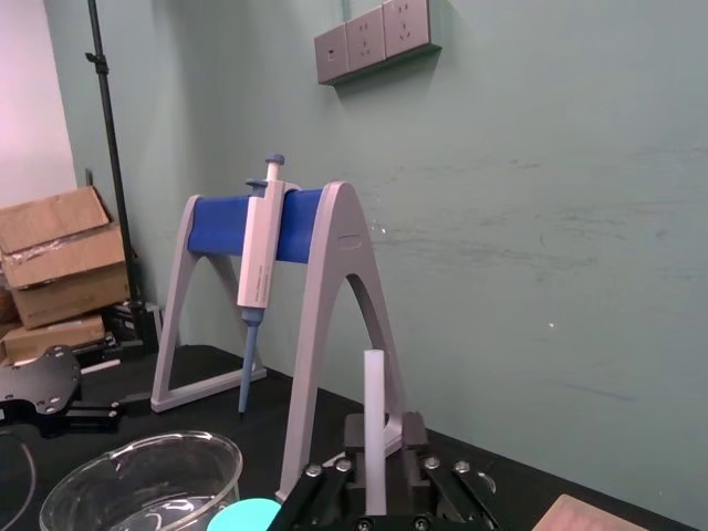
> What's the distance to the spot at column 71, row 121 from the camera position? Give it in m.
2.166 m
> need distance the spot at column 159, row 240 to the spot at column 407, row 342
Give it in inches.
45.2 in
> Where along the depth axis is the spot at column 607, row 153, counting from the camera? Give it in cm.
54.9 cm
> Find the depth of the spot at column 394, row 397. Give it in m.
0.455 m
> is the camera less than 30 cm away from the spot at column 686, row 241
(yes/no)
no
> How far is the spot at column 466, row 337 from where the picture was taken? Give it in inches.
29.2 in
